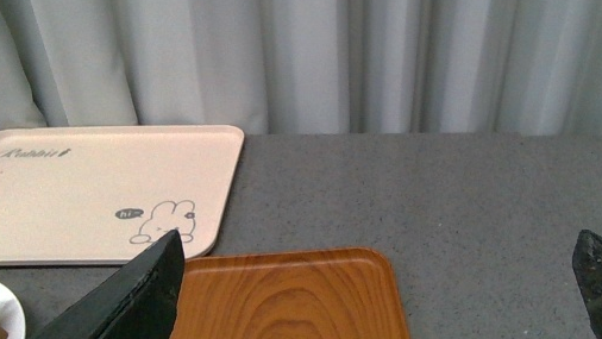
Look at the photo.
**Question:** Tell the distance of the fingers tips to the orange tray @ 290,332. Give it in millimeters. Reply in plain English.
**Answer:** Straight-line range from the fingertips to the orange tray @ 290,332: 337 mm.

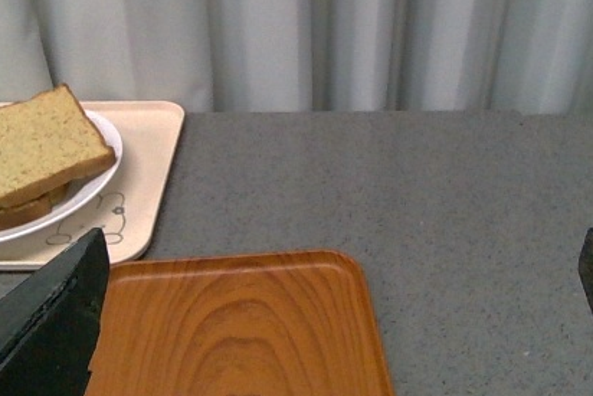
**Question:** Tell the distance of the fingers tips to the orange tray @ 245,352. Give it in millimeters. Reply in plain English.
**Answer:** Straight-line range from the fingertips to the orange tray @ 245,352: 336 mm.

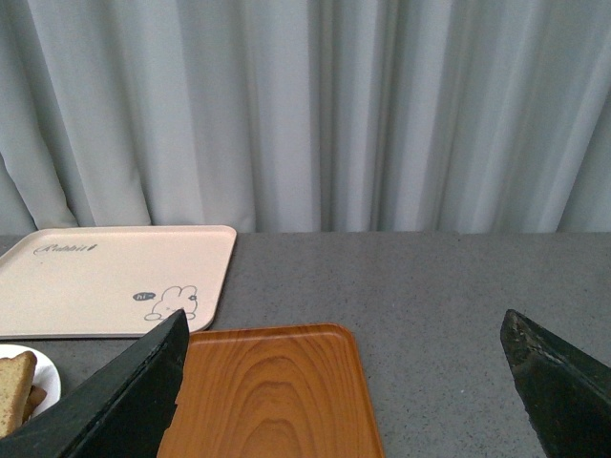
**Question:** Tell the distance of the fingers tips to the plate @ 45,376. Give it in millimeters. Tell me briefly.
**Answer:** Straight-line range from the fingertips to the plate @ 45,376: 429 mm.

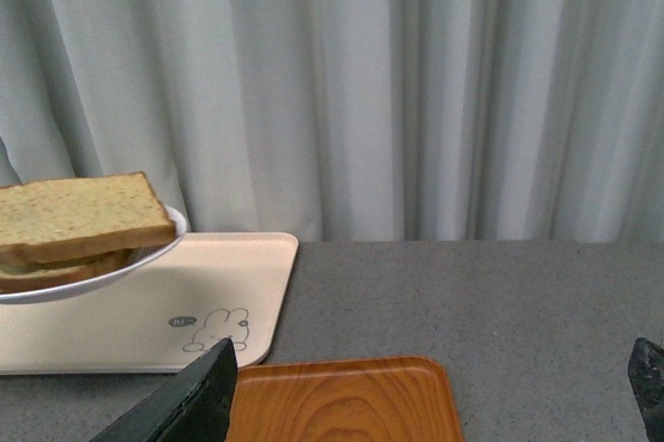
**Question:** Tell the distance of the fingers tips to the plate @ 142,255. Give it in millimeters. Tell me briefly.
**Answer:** Straight-line range from the fingertips to the plate @ 142,255: 391 mm.

